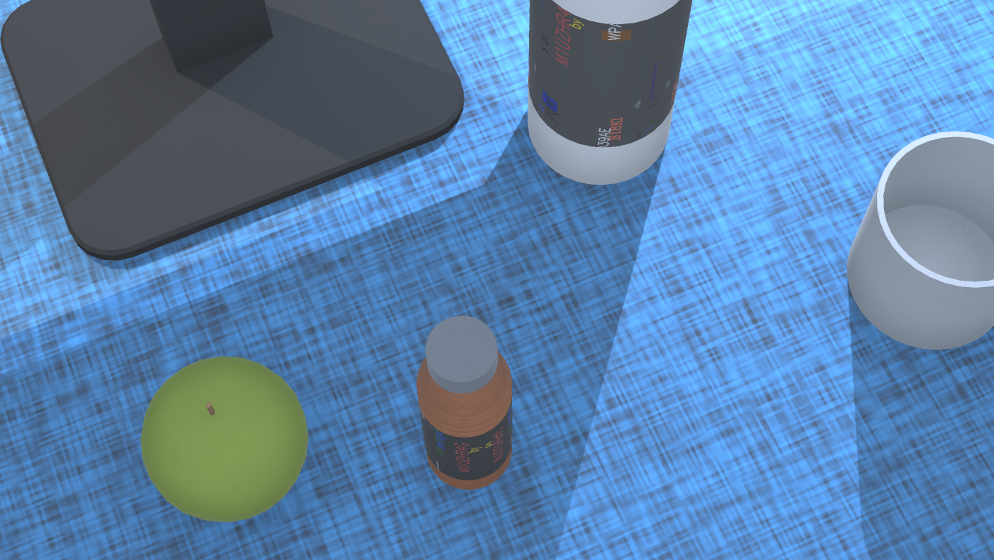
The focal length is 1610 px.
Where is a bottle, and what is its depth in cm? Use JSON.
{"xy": [465, 404], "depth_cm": 68.7}
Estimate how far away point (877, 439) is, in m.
0.789
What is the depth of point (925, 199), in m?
0.832
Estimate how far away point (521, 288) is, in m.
0.825
